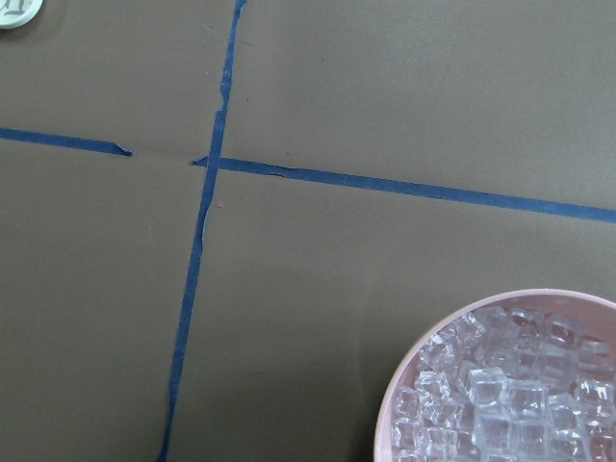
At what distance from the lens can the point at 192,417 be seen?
0.375m

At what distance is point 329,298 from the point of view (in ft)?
1.216

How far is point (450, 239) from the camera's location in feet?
1.196

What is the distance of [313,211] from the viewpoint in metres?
0.376

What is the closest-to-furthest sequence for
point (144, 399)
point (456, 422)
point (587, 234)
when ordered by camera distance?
point (456, 422) < point (587, 234) < point (144, 399)

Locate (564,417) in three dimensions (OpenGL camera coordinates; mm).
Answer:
(171, -126, -297)

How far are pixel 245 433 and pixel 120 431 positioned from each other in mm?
109

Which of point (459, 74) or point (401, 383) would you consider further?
point (459, 74)

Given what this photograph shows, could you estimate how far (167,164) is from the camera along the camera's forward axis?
39.1cm

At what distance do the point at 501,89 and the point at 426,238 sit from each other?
13.9cm

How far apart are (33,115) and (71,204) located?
0.300 feet

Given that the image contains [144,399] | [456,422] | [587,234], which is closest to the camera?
[456,422]

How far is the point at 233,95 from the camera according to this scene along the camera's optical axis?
15.32 inches

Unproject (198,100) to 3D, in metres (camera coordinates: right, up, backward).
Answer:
(-0.097, 0.114, -0.392)

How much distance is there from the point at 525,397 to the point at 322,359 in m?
0.151

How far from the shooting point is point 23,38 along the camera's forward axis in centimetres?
41.2

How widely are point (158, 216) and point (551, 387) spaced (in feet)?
1.083

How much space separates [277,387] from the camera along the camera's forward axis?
37.0 centimetres

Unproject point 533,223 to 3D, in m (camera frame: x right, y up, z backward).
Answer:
(0.181, 0.005, -0.360)

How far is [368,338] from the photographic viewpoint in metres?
0.365

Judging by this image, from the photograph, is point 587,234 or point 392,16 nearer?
point 587,234

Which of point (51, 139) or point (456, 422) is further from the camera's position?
point (51, 139)

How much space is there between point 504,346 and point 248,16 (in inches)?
13.33
